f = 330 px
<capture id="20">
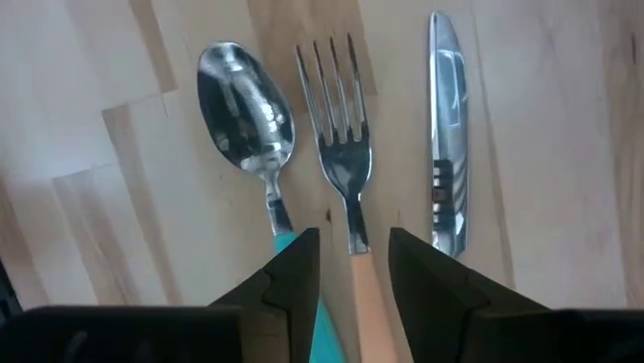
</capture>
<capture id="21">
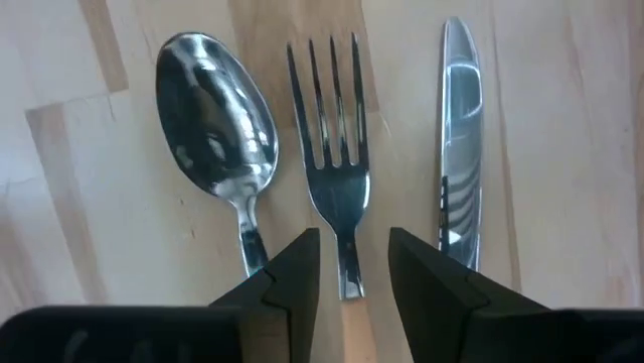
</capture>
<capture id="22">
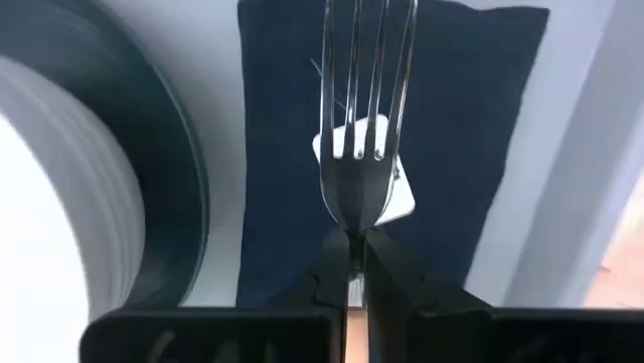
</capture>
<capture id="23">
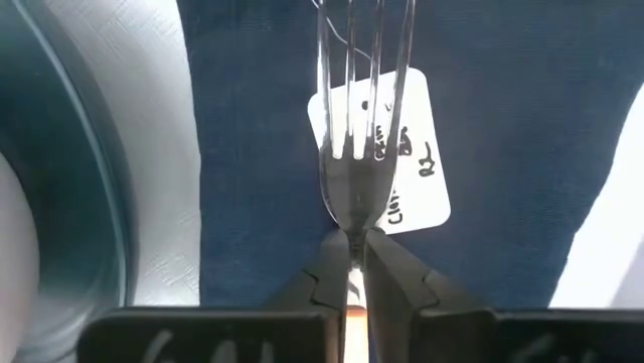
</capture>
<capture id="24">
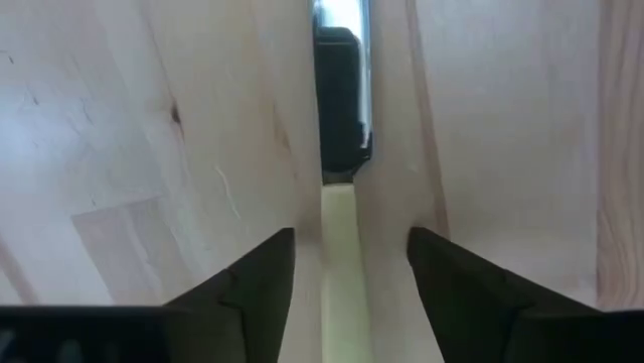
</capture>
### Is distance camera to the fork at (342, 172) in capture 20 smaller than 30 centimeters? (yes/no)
Yes

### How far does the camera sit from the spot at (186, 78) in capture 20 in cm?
Around 15.3 centimeters

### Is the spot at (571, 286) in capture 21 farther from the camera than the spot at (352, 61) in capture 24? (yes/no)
Yes

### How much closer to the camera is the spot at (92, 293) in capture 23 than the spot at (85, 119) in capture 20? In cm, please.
3.1 centimeters

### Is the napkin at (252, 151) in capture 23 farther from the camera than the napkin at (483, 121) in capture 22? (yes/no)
No

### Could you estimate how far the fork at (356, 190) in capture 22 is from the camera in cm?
Around 10.3 centimeters

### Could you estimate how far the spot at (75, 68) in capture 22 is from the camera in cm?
Around 15.7 centimeters

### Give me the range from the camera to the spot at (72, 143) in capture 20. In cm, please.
Around 16.8 centimeters

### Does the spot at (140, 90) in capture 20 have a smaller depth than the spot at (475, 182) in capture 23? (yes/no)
No

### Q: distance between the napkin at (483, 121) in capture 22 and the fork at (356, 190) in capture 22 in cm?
Around 8.0 centimeters

